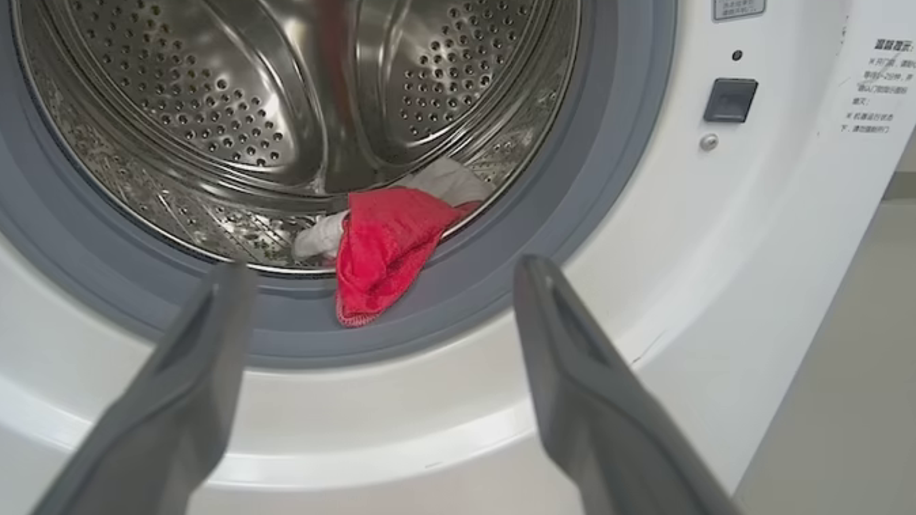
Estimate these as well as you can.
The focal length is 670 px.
What does the red cloth measure across? Use mm. Leave out the unit. 53
Find the distance between the red cloth and the camera. Use mm. Leave out the unit. 424
